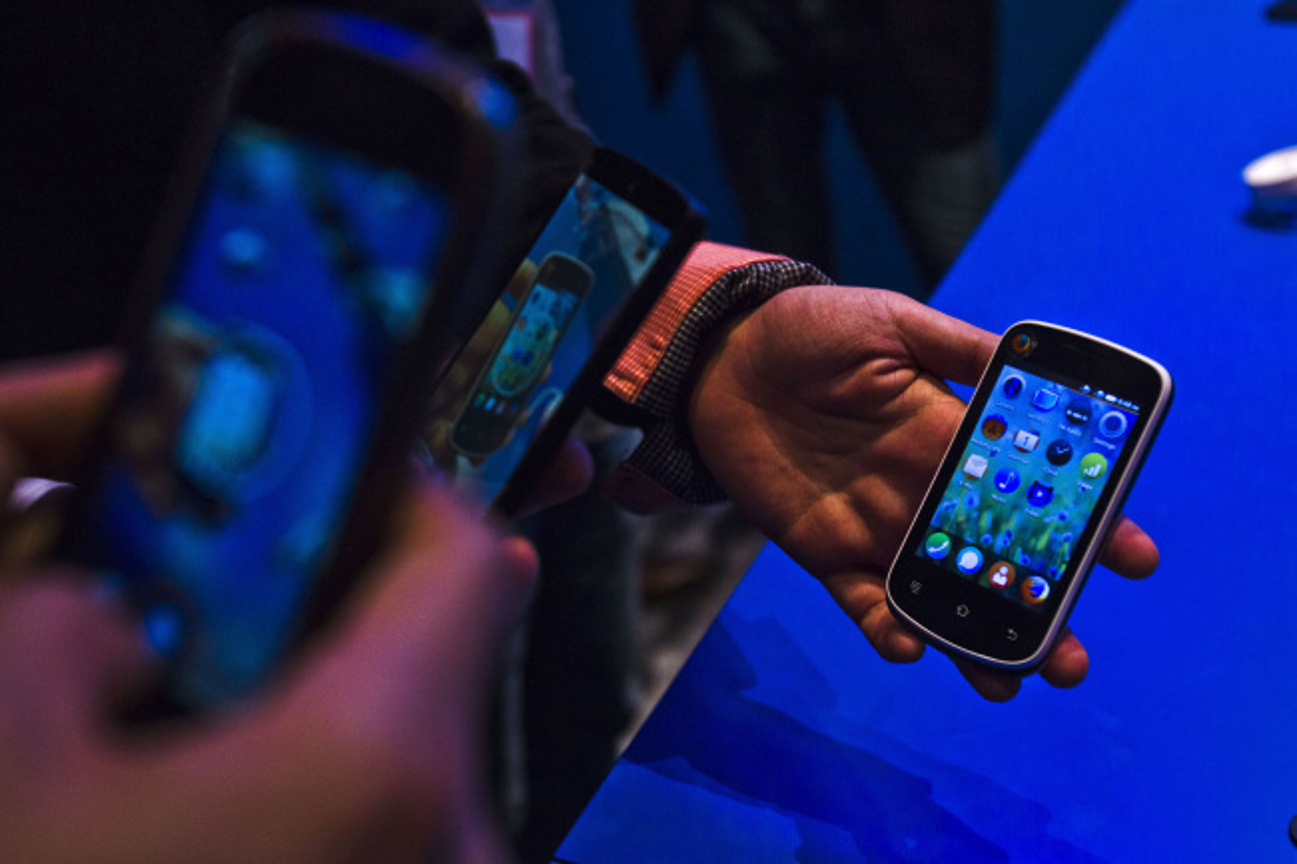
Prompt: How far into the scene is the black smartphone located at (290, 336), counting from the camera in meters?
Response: Roughly 0.258 m.

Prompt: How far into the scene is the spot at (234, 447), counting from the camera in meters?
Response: Roughly 0.260 m.

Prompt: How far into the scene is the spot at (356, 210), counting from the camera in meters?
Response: Roughly 0.260 m.

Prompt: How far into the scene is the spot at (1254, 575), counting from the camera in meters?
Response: Roughly 0.366 m.

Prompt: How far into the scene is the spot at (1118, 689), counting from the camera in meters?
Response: Roughly 0.352 m.

